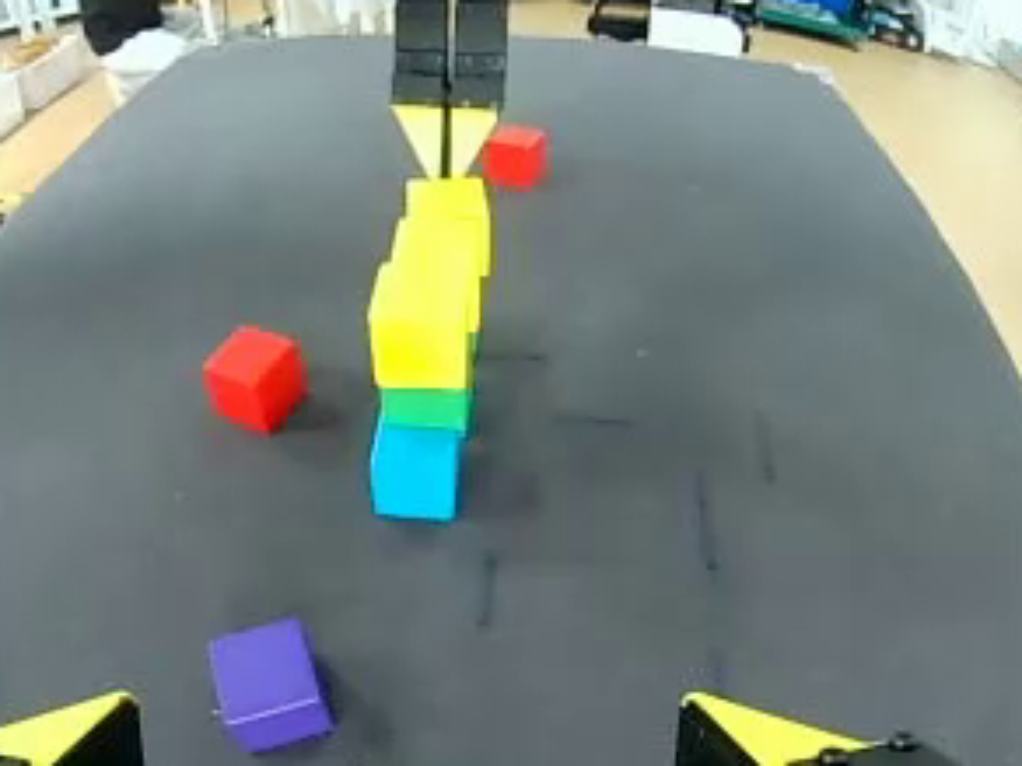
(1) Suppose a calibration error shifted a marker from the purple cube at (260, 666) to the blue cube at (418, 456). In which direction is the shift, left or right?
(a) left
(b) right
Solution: b
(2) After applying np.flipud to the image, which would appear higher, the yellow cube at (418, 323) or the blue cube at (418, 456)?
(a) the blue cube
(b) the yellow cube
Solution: a
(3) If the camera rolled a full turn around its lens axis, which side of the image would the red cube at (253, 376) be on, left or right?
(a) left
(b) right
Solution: a
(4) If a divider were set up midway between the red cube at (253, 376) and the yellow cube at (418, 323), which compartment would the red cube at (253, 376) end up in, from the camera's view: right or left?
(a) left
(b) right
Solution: a
